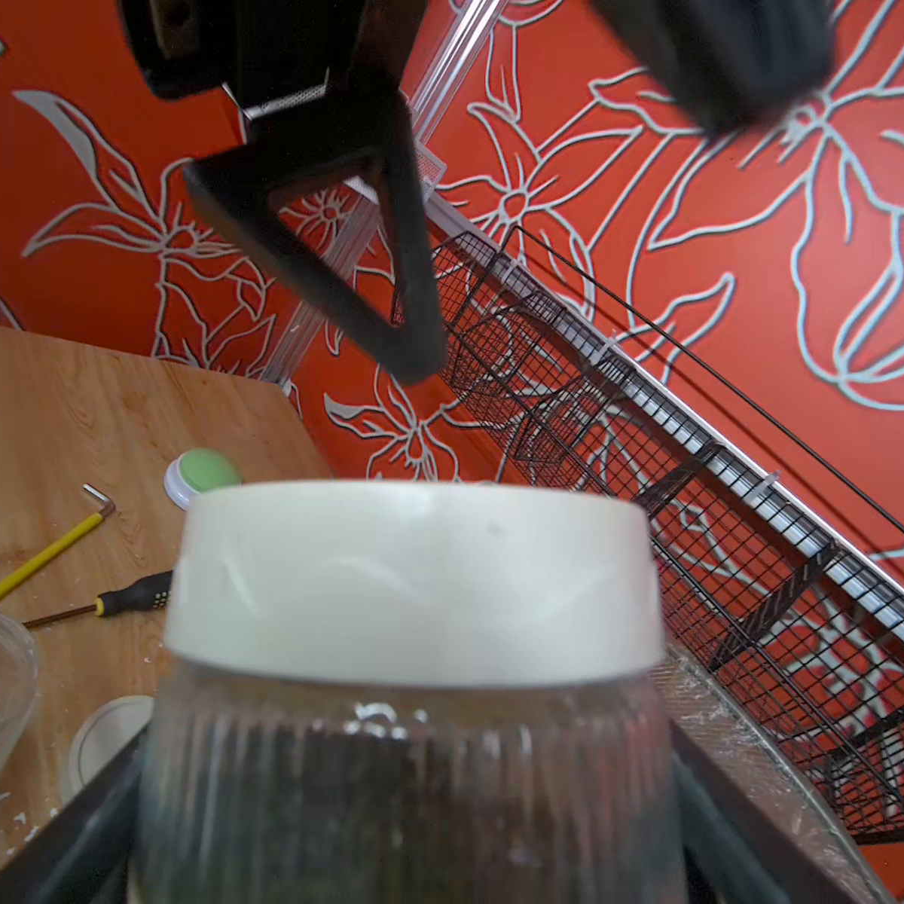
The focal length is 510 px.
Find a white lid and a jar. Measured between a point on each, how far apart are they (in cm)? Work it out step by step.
White lid: at (361, 581), depth ≈ 6.0 cm
Jar: at (411, 729), depth ≈ 5.6 cm
Difference across the image ≈ 1.6 cm
Depth difference = 6.0 - 5.6 = 0.4 cm
Straight-line distance = √(difference across the image² + depth difference²) = √(1.6² + 0.4²) = 1.6 cm
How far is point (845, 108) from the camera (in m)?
0.452
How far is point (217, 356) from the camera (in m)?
0.870
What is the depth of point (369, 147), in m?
0.180
